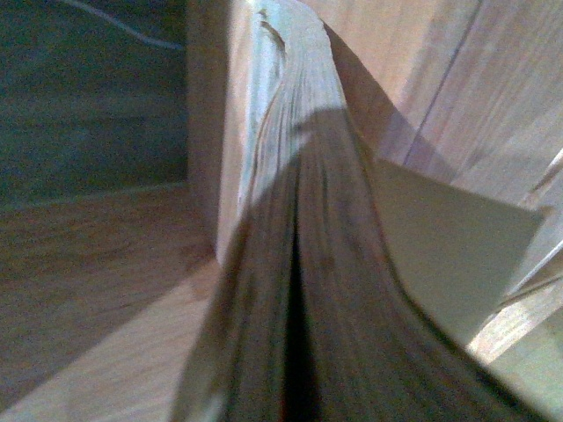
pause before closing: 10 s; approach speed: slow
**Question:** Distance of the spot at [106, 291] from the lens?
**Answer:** The depth is 35.3cm.

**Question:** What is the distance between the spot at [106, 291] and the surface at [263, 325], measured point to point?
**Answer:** Close to 33.9cm.

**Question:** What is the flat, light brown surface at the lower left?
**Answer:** A wooden-looking board

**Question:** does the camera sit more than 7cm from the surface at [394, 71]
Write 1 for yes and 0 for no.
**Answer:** 1

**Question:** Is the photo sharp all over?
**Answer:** No, it looks soft and grainy, with the nearest parts blurred.

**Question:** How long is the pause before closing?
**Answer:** The pause before closing is 10 seconds.

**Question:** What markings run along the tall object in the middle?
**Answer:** It has many fine streaks running along its length.

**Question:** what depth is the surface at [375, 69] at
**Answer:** Its depth is about 13.1cm.

